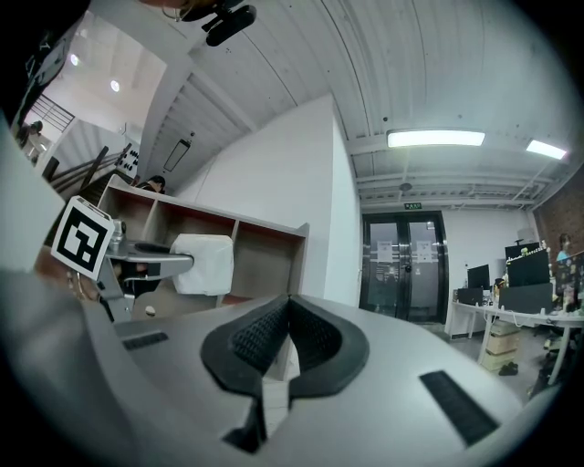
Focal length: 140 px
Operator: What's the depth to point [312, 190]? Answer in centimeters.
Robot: 74.2 cm
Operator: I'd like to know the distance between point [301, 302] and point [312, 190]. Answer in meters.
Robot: 0.709 m
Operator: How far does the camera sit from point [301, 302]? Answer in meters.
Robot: 0.094 m
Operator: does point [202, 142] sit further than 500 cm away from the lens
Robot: no
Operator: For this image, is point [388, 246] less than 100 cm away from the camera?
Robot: no
